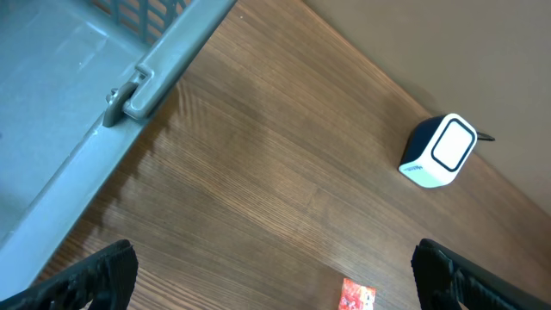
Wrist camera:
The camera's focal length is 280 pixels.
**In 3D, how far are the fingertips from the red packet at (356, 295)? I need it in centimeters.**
roughly 44.0 cm

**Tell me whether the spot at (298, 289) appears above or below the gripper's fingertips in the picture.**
below

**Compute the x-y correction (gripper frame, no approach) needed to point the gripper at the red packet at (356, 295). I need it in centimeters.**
right by 13.4 cm, down by 34.2 cm

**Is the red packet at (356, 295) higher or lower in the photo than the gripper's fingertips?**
lower

